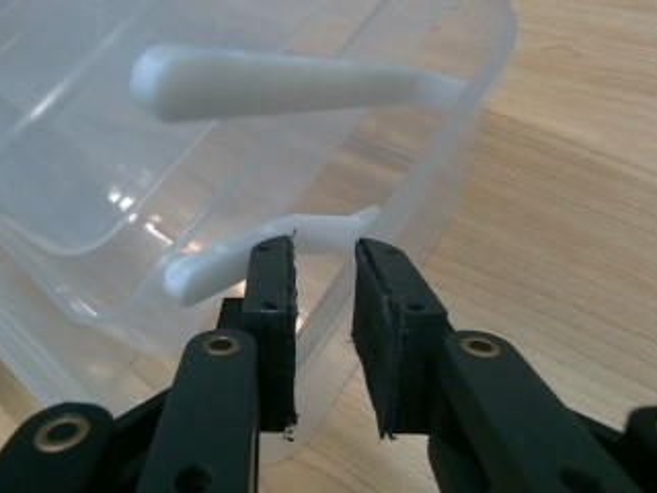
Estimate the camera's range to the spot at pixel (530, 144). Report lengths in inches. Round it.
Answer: 10 in.
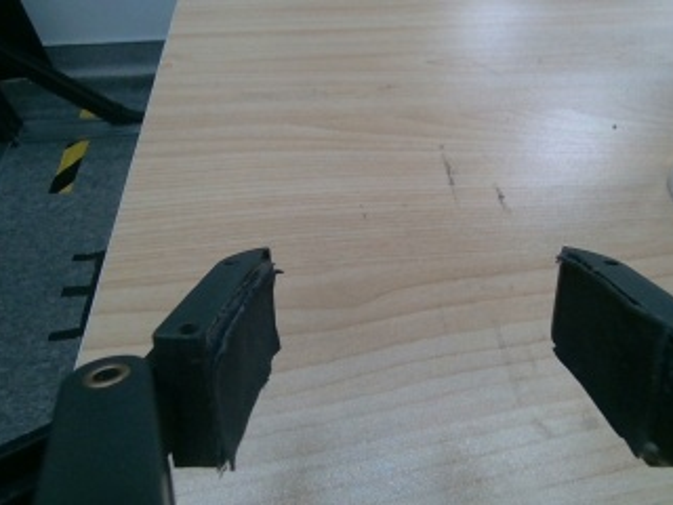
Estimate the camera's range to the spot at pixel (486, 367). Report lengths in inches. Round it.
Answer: 6 in.
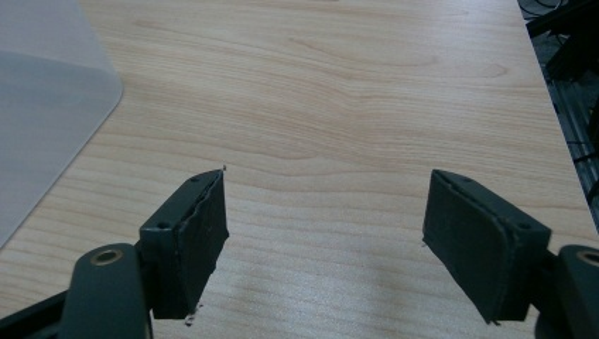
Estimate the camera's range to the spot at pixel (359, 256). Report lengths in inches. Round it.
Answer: 5 in.
